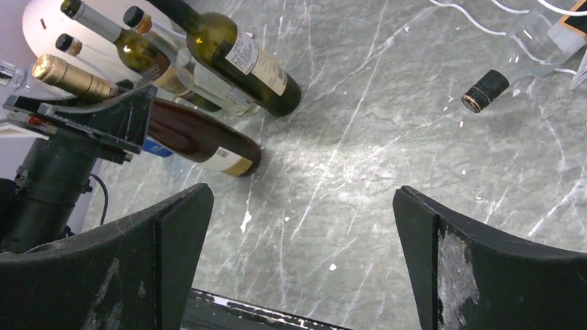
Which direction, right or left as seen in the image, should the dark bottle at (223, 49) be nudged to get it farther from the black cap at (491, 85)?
Left.
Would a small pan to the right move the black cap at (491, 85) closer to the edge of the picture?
No.
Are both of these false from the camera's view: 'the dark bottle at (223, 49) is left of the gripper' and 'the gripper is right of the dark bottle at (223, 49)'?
No.
